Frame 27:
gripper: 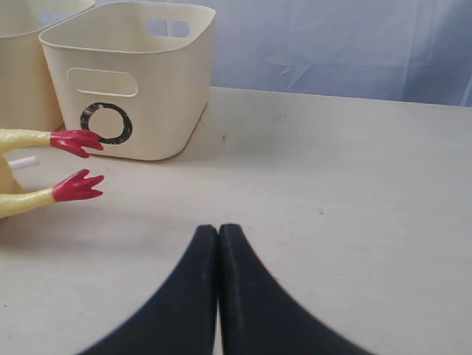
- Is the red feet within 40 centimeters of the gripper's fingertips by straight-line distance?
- yes
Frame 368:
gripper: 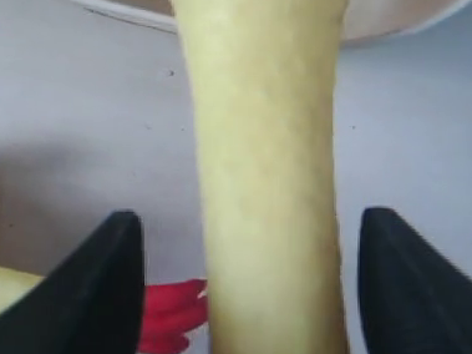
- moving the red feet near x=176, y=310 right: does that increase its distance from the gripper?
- no
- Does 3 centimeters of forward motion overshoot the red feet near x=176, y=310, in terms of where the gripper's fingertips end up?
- no
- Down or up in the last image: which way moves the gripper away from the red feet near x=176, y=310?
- up
